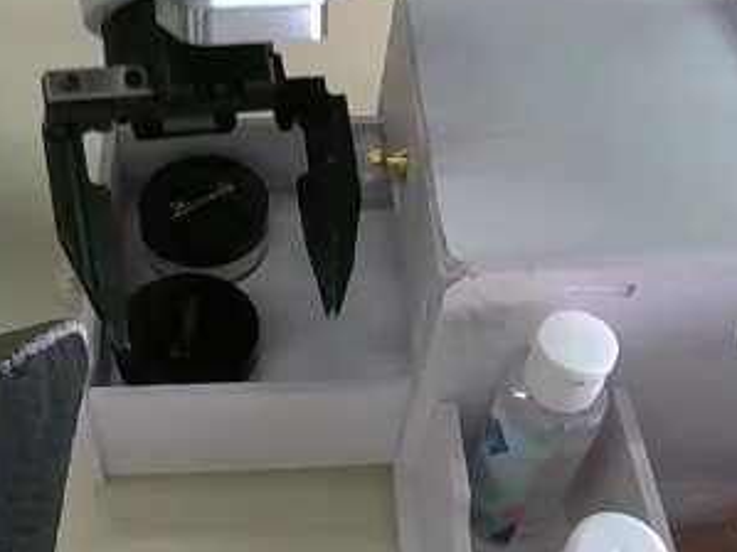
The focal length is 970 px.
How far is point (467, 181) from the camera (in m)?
0.293
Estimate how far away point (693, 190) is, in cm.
29.8
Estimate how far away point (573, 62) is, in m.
0.343
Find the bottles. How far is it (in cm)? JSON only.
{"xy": [531, 449], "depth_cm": 28.4}
